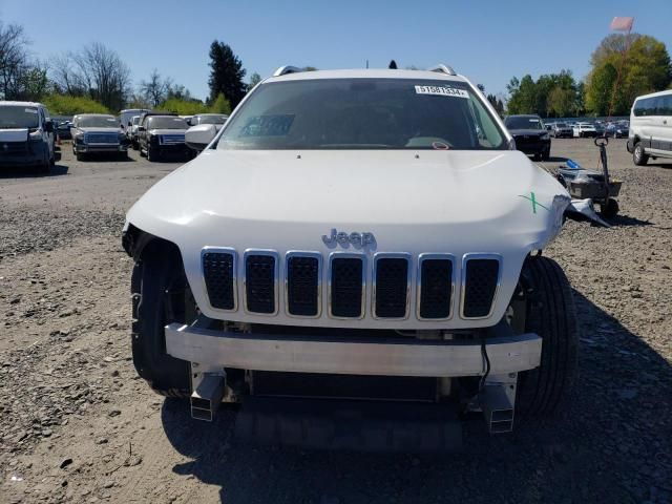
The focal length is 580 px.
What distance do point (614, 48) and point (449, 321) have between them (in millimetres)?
88910

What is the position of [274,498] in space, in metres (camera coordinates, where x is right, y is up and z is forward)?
(-0.26, -1.03, 2.41)

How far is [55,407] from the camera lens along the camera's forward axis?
315cm

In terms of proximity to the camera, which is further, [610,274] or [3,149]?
[3,149]

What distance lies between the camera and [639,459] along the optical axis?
2658 millimetres

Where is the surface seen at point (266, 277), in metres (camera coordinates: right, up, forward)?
(-0.26, -0.10, 2.17)

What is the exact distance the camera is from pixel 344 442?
228 centimetres

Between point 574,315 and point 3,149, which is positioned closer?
point 574,315

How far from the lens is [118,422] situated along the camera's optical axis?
9.91 feet

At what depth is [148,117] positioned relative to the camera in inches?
894

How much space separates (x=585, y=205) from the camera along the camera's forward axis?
6.98 m

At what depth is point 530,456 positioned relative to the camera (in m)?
2.71

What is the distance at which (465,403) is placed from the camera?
2406mm

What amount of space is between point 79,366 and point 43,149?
14828 millimetres

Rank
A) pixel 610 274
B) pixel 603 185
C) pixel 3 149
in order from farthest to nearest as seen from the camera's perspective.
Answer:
pixel 3 149 → pixel 603 185 → pixel 610 274

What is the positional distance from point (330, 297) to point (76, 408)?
6.10 ft

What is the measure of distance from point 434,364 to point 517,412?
764mm

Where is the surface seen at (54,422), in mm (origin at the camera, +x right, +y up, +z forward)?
(-1474, -892, 3010)

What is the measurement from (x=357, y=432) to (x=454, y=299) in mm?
661

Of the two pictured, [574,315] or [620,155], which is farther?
[620,155]

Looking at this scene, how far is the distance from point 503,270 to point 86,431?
7.27 ft

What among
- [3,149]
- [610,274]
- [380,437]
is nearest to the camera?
[380,437]

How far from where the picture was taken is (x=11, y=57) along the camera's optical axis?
5219cm
